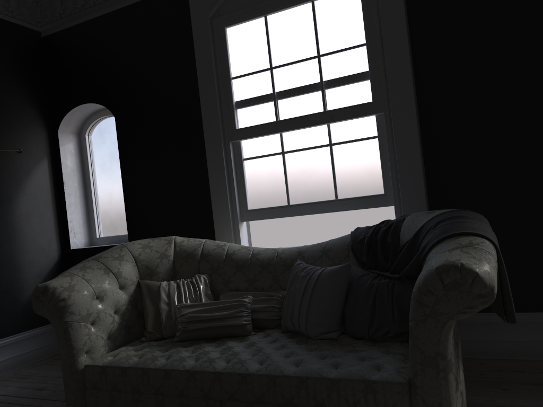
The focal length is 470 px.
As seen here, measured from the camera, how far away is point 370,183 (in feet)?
12.3

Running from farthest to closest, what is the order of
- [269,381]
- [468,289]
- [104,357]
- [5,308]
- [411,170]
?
[5,308], [411,170], [104,357], [269,381], [468,289]

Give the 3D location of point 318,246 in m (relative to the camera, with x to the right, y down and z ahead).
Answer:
(0.34, 0.24, 3.38)

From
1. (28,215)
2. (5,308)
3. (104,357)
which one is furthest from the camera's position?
(28,215)

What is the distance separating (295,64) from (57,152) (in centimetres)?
294

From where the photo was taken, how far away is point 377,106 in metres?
3.61

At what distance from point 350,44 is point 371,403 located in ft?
8.85

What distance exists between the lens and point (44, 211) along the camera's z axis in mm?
5046

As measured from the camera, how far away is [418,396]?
205cm

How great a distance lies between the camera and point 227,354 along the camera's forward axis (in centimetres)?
270

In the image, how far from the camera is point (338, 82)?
12.3 feet

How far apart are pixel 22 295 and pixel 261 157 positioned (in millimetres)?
2808

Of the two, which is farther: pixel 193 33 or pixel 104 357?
pixel 193 33

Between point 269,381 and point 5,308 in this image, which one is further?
point 5,308

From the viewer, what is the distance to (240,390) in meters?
2.43

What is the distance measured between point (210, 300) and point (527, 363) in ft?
7.41

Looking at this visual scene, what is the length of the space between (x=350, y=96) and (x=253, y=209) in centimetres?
127

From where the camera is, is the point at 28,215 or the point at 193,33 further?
the point at 28,215

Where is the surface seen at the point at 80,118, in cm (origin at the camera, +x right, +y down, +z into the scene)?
(-217, -107, 533)

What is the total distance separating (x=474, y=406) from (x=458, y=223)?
1.12 m

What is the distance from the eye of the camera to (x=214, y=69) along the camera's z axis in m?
4.18

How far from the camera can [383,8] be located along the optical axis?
3527mm

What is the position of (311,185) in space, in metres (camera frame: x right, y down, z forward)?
(0.34, -0.23, 3.95)
